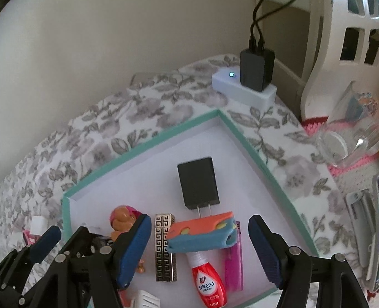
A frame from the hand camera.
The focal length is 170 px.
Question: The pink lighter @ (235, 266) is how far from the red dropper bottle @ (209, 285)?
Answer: The direct distance between the red dropper bottle @ (209, 285) and the pink lighter @ (235, 266) works out to 1.3 inches.

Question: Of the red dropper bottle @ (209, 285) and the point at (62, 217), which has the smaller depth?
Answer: Of the red dropper bottle @ (209, 285) and the point at (62, 217), the camera is closer to the red dropper bottle @ (209, 285).

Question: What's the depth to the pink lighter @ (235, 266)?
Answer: The depth of the pink lighter @ (235, 266) is 5.6 inches.

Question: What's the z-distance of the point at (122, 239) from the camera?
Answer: Relative to the camera, the point at (122, 239) sits at a depth of 3.1 inches.

